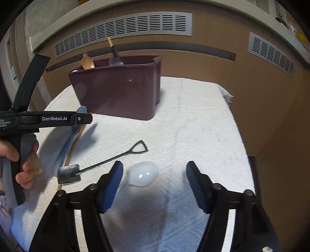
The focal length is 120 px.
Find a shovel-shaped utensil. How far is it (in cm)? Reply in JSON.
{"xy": [70, 174], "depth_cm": 13.9}
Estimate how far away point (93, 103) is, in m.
0.22
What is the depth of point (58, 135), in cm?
20.1
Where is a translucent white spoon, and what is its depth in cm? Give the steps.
Pixel: (143, 173)
Edge pixels: (128, 174), (158, 174)
Size in pixels = 158 - 128 = 30 px
Physical size ≈ 3.9 cm
Distance from the camera = focal length * physical size / size in pixels = 120 * 3.9 / 30 = 15.6 cm
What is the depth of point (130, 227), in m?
0.10
